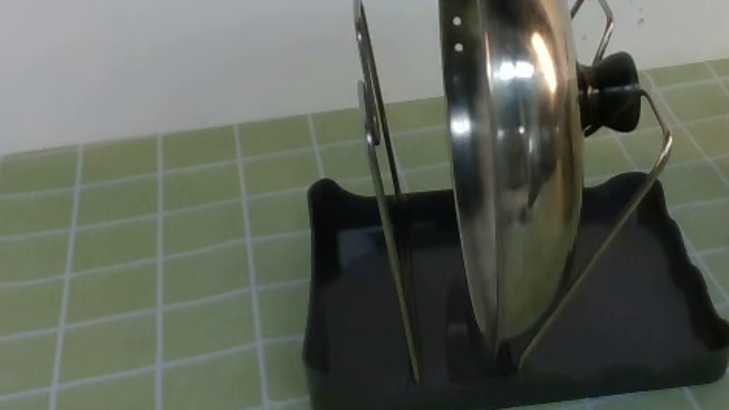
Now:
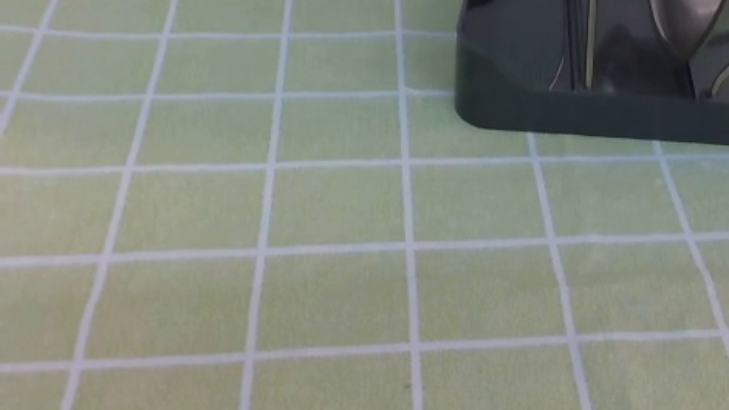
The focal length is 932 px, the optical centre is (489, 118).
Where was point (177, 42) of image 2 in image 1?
[65, 392]
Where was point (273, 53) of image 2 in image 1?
[150, 387]
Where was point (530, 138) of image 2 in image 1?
out of view
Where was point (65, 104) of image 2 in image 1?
out of view
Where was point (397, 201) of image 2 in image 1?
out of view
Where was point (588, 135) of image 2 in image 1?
out of view
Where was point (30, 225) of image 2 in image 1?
out of view
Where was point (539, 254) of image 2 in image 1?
out of view
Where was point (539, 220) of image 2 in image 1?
out of view
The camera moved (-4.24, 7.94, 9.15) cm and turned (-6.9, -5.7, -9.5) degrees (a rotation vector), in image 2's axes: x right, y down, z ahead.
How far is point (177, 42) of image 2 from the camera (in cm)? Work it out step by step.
Same point in image 1: (65, 392)
Lens distortion: small
Corrected for the turn = (65, 392) rotated by (6.9, 5.7, 9.5) degrees = (153, 205)
Parallax in y = 205 - 42 = 163 px
Pixels from centre = 205 - 118 = 87 px
Depth = (focal length · move down - pixels from centre · move ahead) / parallax = (932 · 7.94 - 87 · 9.15) / 163 = (7400.08 - 796.05) / 163 = 6604.03 / 163 = 40.5 cm
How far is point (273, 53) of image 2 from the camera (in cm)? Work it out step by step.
Same point in image 1: (150, 387)
Lens distortion: small
Corrected for the turn = (150, 387) rotated by (6.9, 5.7, 9.5) degrees = (230, 215)
Parallax in y = 215 - 53 = 162 px
Pixels from centre = 215 - 118 = 97 px
Depth = (focal length · move down - pixels from centre · move ahead) / parallax = (932 · 7.94 - 97 · 9.15) / 162 = (7400.08 - 887.55) / 162 = 6512.53 / 162 = 40.2 cm
